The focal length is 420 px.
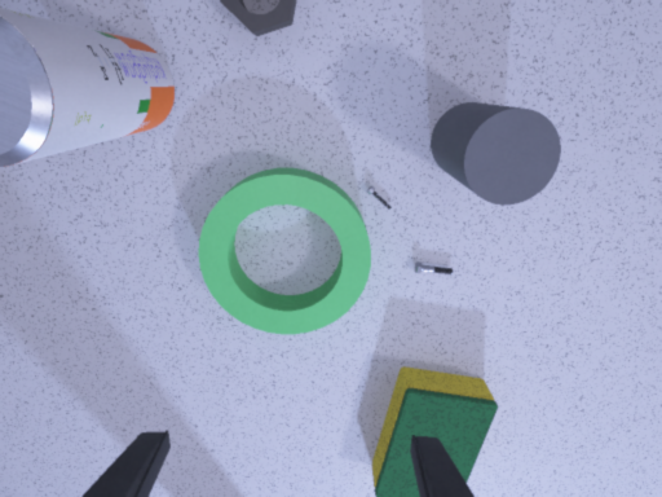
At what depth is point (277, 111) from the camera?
0.883ft

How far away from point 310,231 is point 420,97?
0.113m

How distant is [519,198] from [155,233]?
0.767 feet

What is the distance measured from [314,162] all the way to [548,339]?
229mm

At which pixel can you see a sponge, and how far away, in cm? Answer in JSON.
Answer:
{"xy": [433, 414], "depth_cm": 31.8}

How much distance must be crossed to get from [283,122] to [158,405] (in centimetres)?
25.2

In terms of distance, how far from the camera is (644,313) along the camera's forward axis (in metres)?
0.326

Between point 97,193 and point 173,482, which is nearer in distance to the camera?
point 97,193

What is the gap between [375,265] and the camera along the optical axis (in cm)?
30.8

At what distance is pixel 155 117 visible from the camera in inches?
9.61

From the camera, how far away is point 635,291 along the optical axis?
31.9 cm

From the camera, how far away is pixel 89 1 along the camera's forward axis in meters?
0.246

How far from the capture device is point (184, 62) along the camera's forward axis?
0.847ft

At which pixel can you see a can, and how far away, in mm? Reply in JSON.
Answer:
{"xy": [74, 87], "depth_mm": 155}

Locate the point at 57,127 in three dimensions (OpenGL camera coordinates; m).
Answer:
(-0.097, 0.043, -0.151)

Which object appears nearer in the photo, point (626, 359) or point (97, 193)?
point (97, 193)

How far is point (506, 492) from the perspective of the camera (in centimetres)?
39.2

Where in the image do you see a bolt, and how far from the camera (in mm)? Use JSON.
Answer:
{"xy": [378, 197], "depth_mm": 286}

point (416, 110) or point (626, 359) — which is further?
point (626, 359)

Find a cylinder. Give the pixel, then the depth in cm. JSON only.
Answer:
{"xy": [497, 150], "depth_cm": 20.8}

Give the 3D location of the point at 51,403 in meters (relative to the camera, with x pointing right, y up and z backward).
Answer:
(-0.230, -0.127, -0.349)
